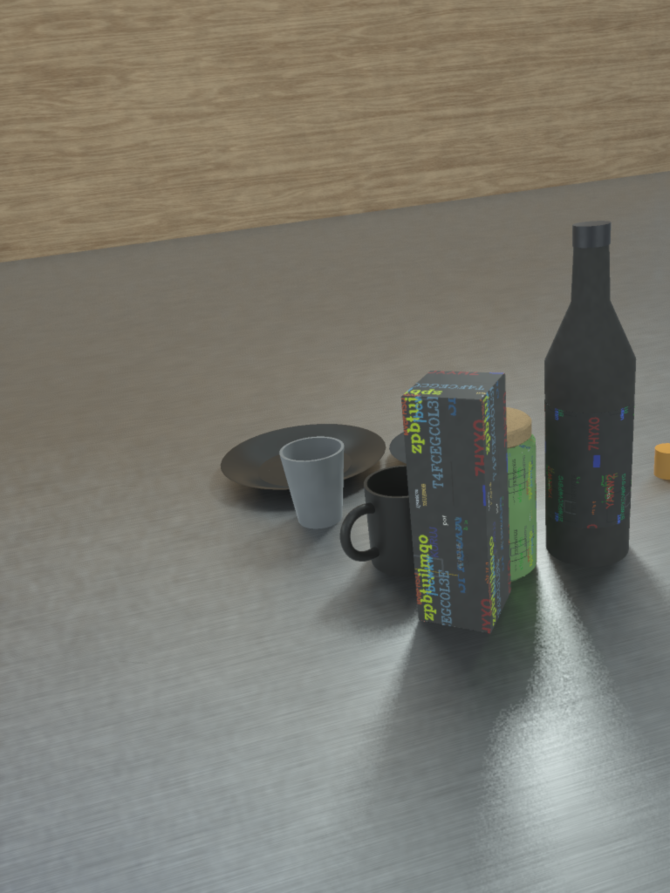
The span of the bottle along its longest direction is 12 inches.
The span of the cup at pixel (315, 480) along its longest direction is 4 inches.
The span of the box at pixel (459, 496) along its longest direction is 8 inches.
